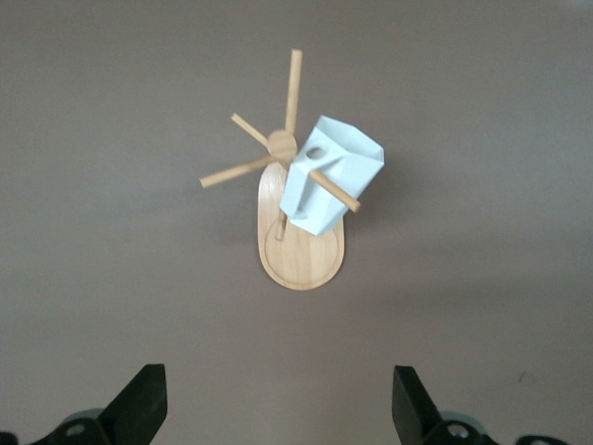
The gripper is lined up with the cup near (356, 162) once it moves 61 mm right and 121 mm up.
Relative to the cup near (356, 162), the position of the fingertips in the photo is lower.
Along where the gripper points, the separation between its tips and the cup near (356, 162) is 217 mm.
